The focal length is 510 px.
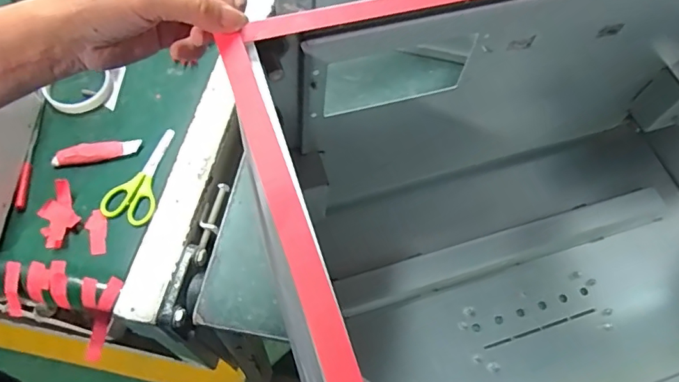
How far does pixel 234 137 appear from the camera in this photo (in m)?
0.64

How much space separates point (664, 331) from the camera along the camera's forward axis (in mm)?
568

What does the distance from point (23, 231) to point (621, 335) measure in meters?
0.68

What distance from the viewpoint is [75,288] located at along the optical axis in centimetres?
56.5

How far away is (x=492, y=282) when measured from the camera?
0.58 meters

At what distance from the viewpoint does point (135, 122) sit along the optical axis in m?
0.66

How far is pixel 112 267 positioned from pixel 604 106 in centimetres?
59.4

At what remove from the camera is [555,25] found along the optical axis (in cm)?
42.0

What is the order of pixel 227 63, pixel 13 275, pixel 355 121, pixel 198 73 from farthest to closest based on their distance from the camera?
pixel 198 73 → pixel 13 275 → pixel 355 121 → pixel 227 63

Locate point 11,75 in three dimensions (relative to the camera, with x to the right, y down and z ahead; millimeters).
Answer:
(-185, -66, 286)

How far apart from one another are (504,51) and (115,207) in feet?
1.48

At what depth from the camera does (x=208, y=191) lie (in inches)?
23.86

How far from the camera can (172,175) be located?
607 millimetres

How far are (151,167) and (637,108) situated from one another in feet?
1.93

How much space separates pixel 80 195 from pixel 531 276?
0.54m

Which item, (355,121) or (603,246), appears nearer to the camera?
(355,121)

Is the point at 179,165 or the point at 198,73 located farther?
the point at 198,73

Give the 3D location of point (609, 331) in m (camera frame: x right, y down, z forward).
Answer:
(0.301, 0.157, 0.564)

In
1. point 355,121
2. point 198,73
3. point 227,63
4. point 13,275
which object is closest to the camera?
point 227,63

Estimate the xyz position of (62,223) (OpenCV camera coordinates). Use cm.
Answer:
(-31.4, 3.7, 57.5)

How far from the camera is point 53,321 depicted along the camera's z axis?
2.589 ft

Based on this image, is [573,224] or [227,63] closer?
[227,63]

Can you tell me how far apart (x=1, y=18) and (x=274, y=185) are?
0.17m
